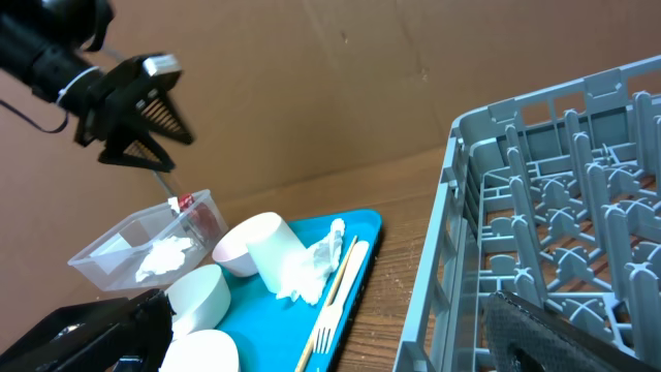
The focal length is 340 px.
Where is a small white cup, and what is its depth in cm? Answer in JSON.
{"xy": [274, 243], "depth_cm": 42.2}
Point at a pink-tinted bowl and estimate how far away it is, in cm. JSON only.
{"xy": [230, 254], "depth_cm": 50.3}
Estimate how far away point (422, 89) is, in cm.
56.8
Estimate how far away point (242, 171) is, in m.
0.854
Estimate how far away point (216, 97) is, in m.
0.753
